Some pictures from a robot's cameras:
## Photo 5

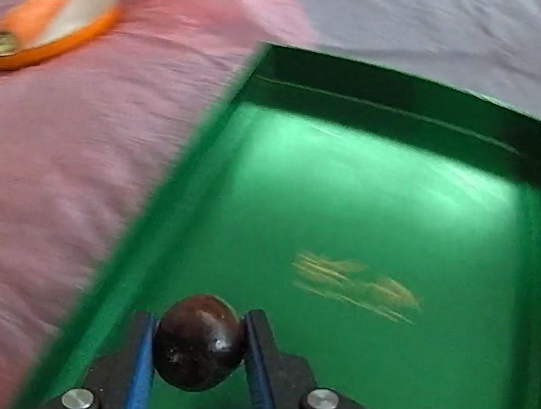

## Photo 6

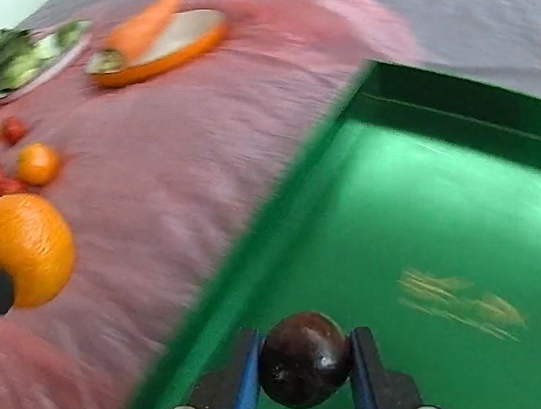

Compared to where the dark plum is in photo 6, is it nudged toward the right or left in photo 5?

Left.

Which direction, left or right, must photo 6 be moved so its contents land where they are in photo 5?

Left.

